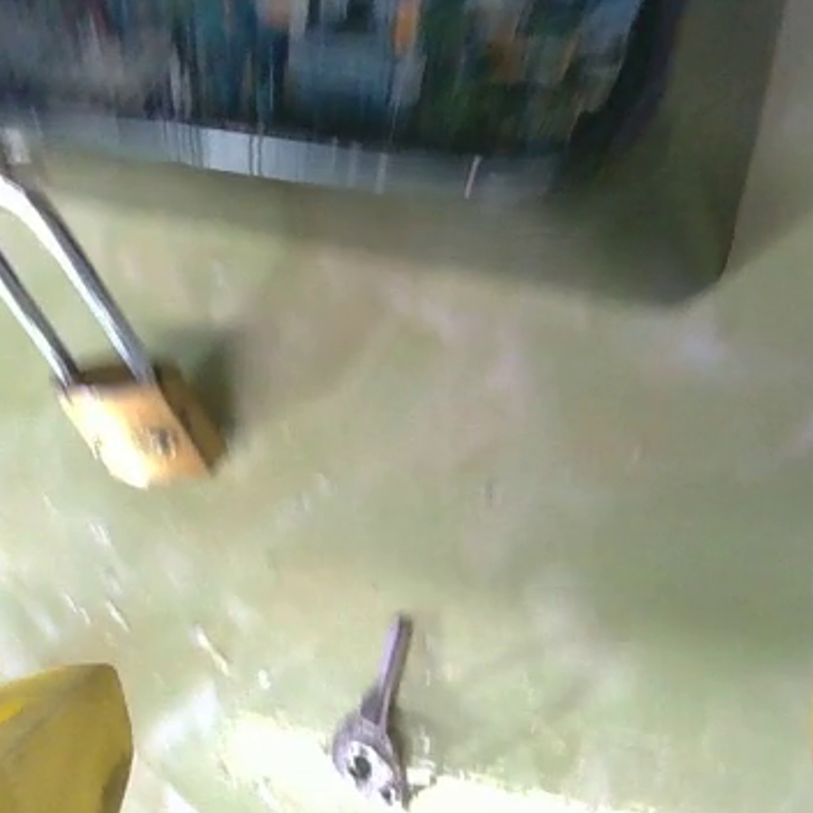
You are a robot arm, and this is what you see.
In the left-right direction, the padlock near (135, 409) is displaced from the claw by 0.07 m to the left.
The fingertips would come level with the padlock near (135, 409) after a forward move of 0.09 m.
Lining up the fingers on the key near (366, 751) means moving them 0.02 m to the left and 0.07 m down.
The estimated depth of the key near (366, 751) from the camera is 0.18 m.
